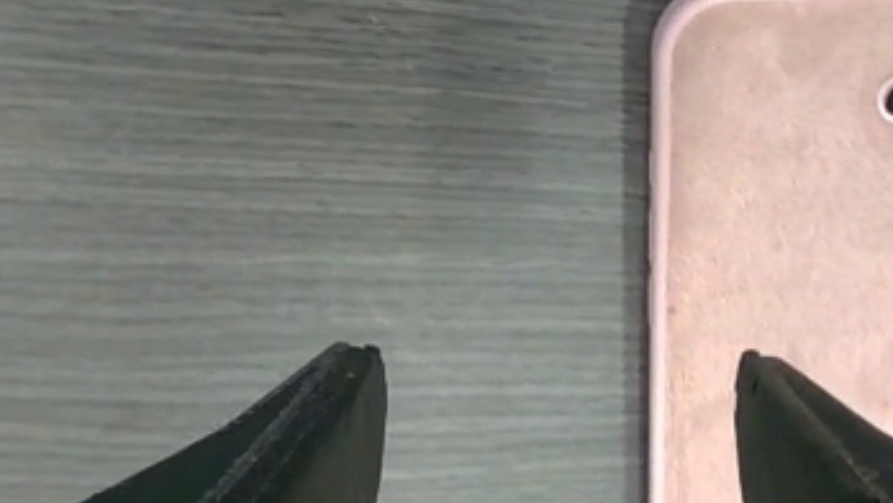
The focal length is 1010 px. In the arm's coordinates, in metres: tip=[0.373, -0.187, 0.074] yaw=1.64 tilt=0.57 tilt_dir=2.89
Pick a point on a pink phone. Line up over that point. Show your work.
Pink phone: at (866, 137)
Going straight down, the gripper lands at: (501, 246)
Error right in the picture: about 0.073 m
Error up in the picture: about 0.021 m
Picture right, in the arm's axes = (cos(yaw), sin(yaw)) = (cos(1.64), sin(1.64)) = (-0.069, 0.998)
Picture up, in the arm's axes = (-sin(yaw), cos(yaw)) = (-0.998, -0.069)
Move = error right * picture right + error up * picture up = 0.073 * (-0.069, 0.998) + 0.021 * (-0.998, -0.069) = (-0.026, 0.071) m
New position = tip + move = (0.373, -0.187) + (-0.026, 0.071) = (0.347, -0.116) m
Length of the move = sqrt((-0.026)^2 + 0.071^2) = 0.076 m
Already lined up (within 0.02 m)? 0.076 >= 0.02, so no
